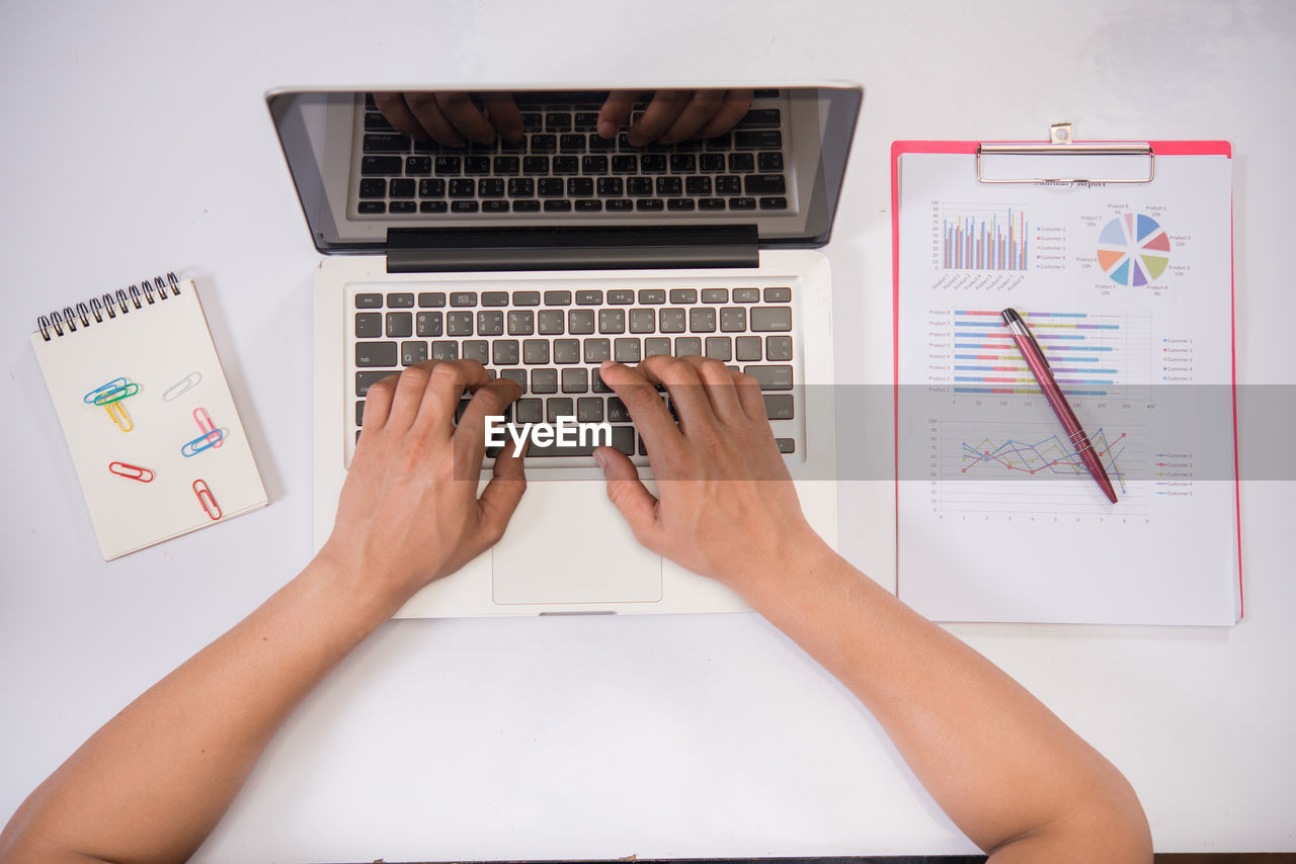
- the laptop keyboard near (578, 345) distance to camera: 52.5 cm
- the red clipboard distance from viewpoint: 56.0 cm
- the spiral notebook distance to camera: 54.3 cm
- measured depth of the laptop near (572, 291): 52.6 cm
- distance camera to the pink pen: 54.2 cm
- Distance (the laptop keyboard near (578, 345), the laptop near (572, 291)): 3.3 cm
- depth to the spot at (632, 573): 51.4 cm
